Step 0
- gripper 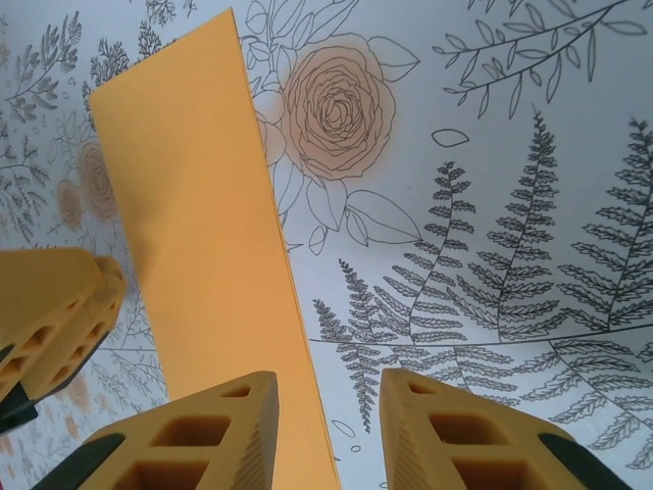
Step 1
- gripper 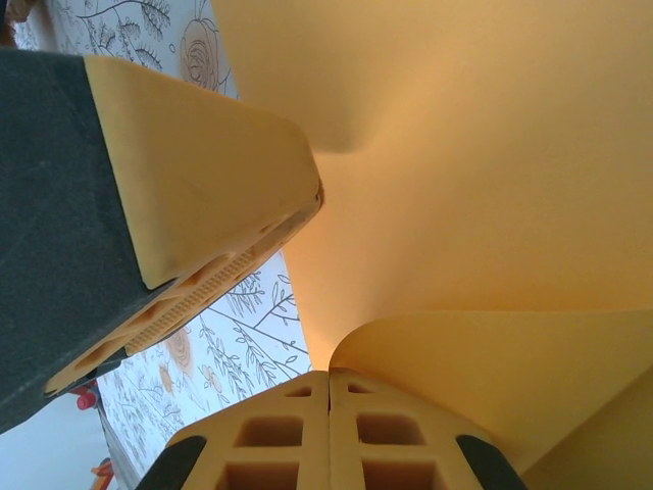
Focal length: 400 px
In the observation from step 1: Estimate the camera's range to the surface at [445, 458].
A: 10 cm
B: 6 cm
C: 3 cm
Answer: B
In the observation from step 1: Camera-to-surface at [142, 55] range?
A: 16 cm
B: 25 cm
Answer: A
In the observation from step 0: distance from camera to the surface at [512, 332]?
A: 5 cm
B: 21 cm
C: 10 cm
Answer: C
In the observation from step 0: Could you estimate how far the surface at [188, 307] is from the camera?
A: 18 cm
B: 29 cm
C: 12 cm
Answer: A
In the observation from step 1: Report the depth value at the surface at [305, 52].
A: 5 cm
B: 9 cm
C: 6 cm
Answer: B
